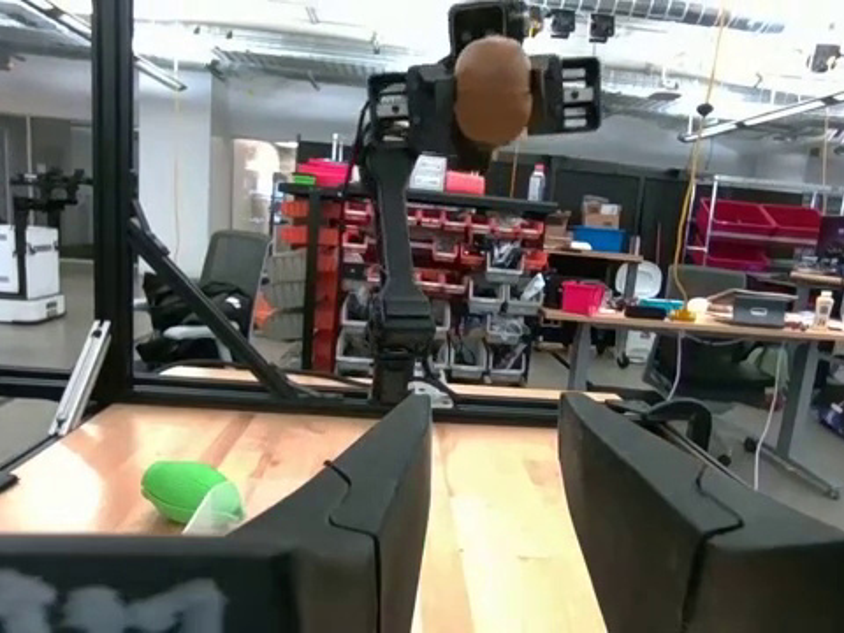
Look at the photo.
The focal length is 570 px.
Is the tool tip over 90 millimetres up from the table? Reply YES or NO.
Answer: YES
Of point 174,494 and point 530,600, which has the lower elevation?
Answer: Point 530,600
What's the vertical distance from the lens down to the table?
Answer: 270 millimetres
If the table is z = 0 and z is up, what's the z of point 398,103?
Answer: 353 millimetres
